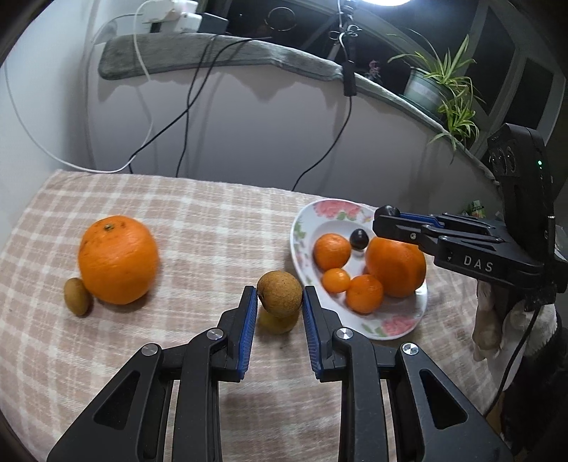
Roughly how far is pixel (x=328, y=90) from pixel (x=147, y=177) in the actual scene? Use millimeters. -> about 333mm
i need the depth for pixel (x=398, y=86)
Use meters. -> about 0.843m
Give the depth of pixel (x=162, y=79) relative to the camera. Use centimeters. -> about 26.0cm
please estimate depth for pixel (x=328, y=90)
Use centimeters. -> about 32.7cm
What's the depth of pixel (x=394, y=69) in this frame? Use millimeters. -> about 780mm
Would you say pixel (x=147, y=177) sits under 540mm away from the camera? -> yes
